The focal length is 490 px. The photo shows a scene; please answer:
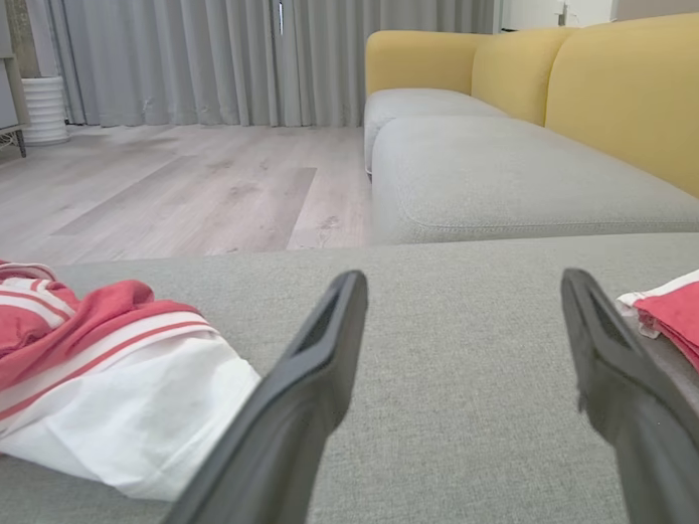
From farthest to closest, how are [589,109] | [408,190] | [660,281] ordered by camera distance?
[589,109], [408,190], [660,281]

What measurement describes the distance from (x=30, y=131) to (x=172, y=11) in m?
1.24

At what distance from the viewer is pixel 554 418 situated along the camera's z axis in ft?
0.82

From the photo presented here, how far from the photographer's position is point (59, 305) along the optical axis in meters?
0.30

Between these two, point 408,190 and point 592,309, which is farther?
point 408,190

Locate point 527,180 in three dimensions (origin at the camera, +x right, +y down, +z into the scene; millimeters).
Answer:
(298, -138, 788)

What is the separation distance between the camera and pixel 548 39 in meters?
1.67

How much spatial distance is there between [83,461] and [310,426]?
196 millimetres

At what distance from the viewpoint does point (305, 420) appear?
0.08m

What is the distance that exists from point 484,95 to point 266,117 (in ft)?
6.25

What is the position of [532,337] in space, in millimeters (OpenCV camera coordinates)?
(123, 52, 318)

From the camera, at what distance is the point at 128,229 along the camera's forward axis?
1752 millimetres

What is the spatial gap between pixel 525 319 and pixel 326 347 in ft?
0.94

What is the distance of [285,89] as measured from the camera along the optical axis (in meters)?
3.74

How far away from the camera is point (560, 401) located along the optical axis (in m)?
0.26

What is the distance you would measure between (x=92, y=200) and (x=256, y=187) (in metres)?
0.60

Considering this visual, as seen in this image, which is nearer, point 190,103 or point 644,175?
point 644,175

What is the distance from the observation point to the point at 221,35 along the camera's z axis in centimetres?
361.8

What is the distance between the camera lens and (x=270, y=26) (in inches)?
140.85

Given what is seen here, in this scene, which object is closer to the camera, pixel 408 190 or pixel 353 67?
pixel 408 190

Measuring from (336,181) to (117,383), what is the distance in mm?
2041

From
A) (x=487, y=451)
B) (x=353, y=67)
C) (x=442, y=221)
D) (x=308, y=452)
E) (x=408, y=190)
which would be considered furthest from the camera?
(x=353, y=67)

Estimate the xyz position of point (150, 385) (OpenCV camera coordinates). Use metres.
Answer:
(-0.093, 0.059, 0.262)
